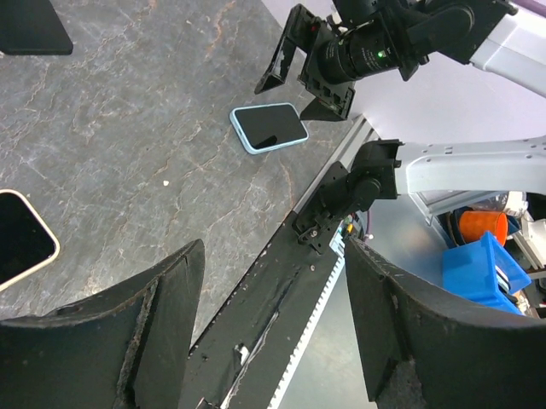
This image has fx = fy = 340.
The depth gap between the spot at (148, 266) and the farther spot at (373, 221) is 298 mm.
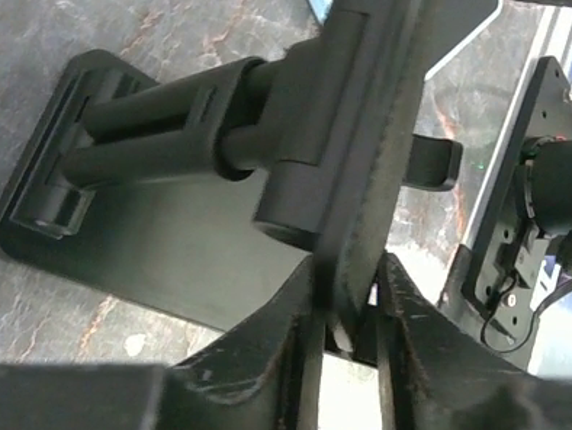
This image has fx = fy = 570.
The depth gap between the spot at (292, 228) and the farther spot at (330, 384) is 158 mm.
